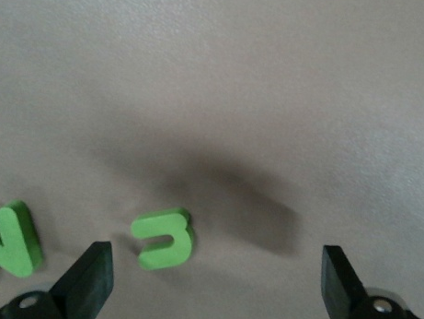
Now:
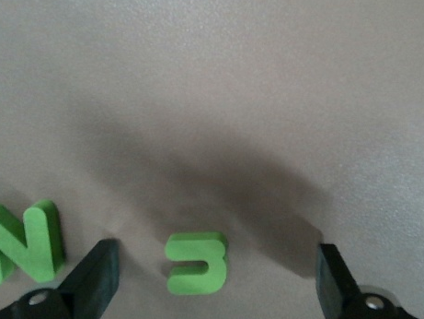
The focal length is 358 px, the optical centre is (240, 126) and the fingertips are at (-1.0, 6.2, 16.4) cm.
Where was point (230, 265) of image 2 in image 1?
[196, 237]
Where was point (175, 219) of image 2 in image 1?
[140, 203]
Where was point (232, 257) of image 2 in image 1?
[197, 229]
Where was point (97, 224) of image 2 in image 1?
[67, 216]
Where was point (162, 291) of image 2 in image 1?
[132, 268]
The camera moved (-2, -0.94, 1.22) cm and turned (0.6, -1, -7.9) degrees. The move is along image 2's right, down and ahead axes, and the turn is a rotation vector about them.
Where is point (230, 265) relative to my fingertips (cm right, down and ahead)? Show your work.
Same point in image 1: (196, 237)
Lens distortion: small
With the camera's turn undone = (196, 237) rotated by (-0.6, 1, 7.9) degrees = (187, 234)
Disparity in x = 187 - 230 = -43 px
Pixels from centre = 187 - 240 = -53 px
Depth = (focal length · move right - pixels from centre · move ahead) / disparity = (358 · (-2) - (-53) · 1.22) / (-43) = (-716 - (-64.66)) / (-43) = -651.34 / (-43) = 15.1 cm
Right of the camera = (x - centre x) · depth / focal length = (230 - 240) · 15.1 / 358 = -0.4 cm
Down from the camera = (y - centre y) · depth / focal length = (265 - 126) · 15.1 / 358 = 5.9 cm
Offset = (right, down, depth) - fingertips = (-0.4, 5.9, 15.1) - (-1.0, 6.2, 16.4) = (0.6, -0.3, -1.3) cm
If I closed now, would that point be between the fingertips? yes
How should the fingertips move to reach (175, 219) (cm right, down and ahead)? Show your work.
Same point in image 1: (140, 203)
Lens distortion: small
With the camera's turn undone = (140, 203) rotated by (-0.6, 1, 7.9) degrees = (137, 193)
Disparity in x = 137 - 175 = -38 px
Pixels from centre = 137 - 240 = -103 px
Depth = (focal length · move right - pixels from centre · move ahead) / disparity = (358 · (-2) - (-103) · 1.22) / (-38) = (-716 - (-125.66)) / (-38) = -590.34 / (-38) = 15.5 cm
Right of the camera = (x - centre x) · depth / focal length = (175 - 240) · 15.5 / 358 = -2.8 cm
Down from the camera = (y - centre y) · depth / focal length = (219 - 126) · 15.5 / 358 = 4.0 cm
Offset = (right, down, depth) - fingertips = (-2.8, 4.0, 15.5) - (-1.0, 6.2, 16.4) = (-1.8, -2.2, -0.9) cm
If I closed now, would that point be between the fingertips? no
